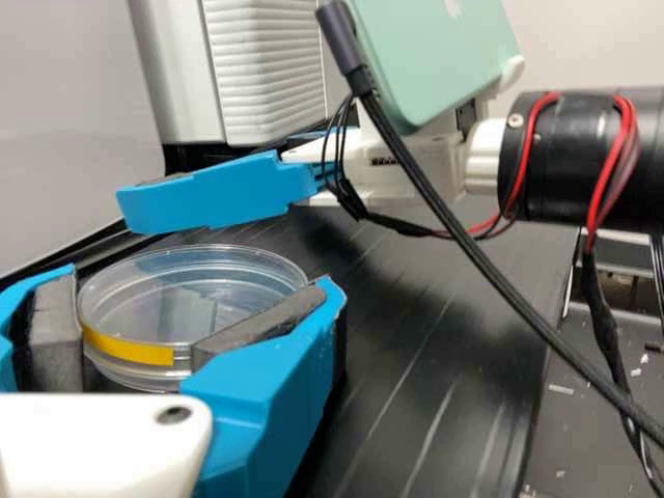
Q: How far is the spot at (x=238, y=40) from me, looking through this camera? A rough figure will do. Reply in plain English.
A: It's 0.47 m away.
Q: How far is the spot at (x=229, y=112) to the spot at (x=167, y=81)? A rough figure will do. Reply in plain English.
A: ~0.07 m
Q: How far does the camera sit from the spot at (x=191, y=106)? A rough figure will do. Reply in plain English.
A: It's about 0.51 m away.
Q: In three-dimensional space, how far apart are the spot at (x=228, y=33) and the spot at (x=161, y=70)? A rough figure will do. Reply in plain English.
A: It's about 0.08 m.
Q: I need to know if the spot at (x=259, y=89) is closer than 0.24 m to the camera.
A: no
